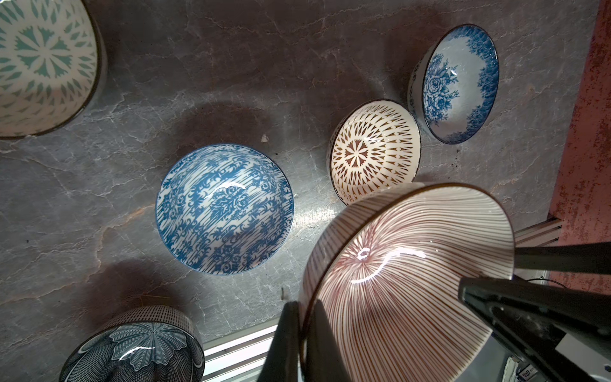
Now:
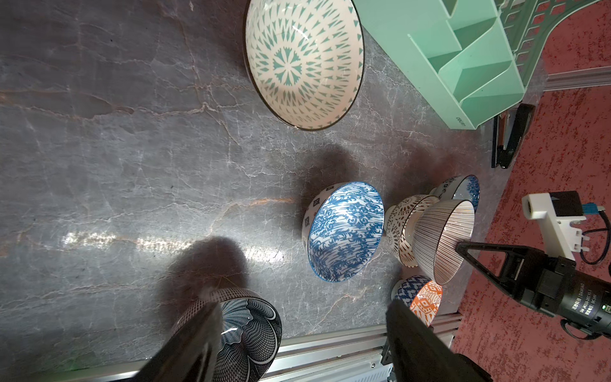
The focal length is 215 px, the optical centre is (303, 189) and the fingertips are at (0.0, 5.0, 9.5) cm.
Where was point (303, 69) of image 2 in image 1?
[67, 42]
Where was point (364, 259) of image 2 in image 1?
[283, 230]
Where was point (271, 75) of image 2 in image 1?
[30, 76]
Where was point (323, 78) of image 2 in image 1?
[91, 38]
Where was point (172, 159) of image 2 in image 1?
[7, 217]
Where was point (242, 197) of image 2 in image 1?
[111, 219]
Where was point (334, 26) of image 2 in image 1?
out of view
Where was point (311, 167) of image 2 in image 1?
[178, 149]
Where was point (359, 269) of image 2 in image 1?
[279, 244]
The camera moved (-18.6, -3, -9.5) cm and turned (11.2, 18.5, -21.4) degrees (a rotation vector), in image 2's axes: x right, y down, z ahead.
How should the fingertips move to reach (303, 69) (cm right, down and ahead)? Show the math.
Same point in image 1: (67, 42)
Lens distortion: small
Without the rotation = (67, 42) rotated by (-11.2, -18.5, 21.4) degrees = (10, -59)
Disparity in x = 10 - 303 = -293 px
Pixels from centre = 10 - 303 = -293 px
Depth = (focal length · move right - pixels from centre · move ahead) / disparity = (215 · (-18.6) - (-293) · (-9.5)) / (-293) = (-3999 - 2783.5) / (-293) = -6782.5 / (-293) = 23.1 cm
Right of the camera ≈ 0.0 cm
Down from the camera ≈ -12.1 cm
From the fingertips = (right, down, depth) - fingertips = (0.0, -12.1, 23.1) - (0.0, 5.0, 9.5) = (0.0, -17.1, 13.6) cm
Is that point where the fingertips would close? no
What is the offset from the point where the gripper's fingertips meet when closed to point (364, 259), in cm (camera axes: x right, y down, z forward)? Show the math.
Same point in image 1: (283, 230)
Lens distortion: small
Without the rotation = (283, 230) rotated by (-11.2, -18.5, 21.4) degrees = (181, 256)
Disparity in x = 181 - 364 = -183 px
Pixels from centre = 181 - 303 = -122 px
Depth = (focal length · move right - pixels from centre · move ahead) / disparity = (215 · (-18.6) - (-122) · (-9.5)) / (-183) = (-3999 - 1159) / (-183) = -5158 / (-183) = 28.2 cm
Right of the camera ≈ 8.1 cm
Down from the camera ≈ 8.6 cm
From the fingertips = (right, down, depth) - fingertips = (8.1, 8.6, 28.2) - (0.0, 5.0, 9.5) = (8.1, 3.6, 18.7) cm
Is that point where the fingertips would close? no
